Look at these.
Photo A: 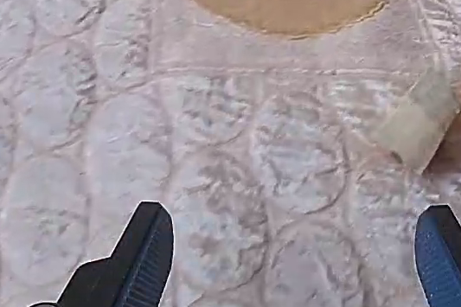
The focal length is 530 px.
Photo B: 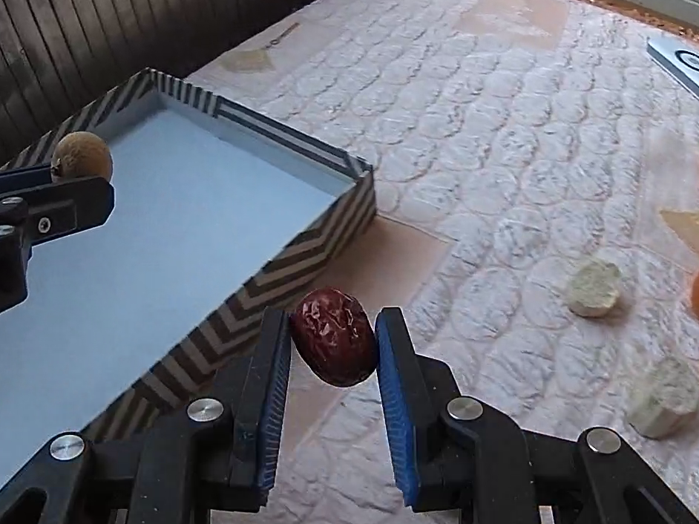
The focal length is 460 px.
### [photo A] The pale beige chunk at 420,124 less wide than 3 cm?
yes

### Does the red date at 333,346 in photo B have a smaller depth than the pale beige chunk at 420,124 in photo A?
yes

